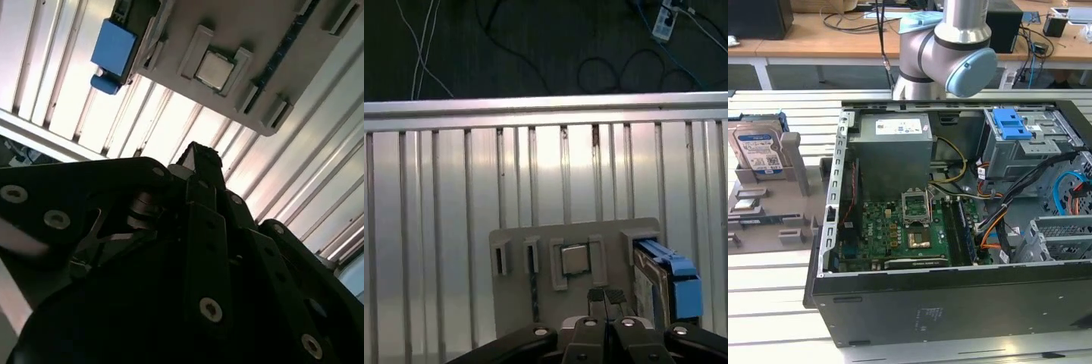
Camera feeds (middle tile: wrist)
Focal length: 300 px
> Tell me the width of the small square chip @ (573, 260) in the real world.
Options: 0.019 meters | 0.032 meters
0.032 meters
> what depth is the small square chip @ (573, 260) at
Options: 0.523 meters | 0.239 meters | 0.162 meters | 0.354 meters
0.354 meters
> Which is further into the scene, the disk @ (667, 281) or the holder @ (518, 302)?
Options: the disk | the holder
the holder
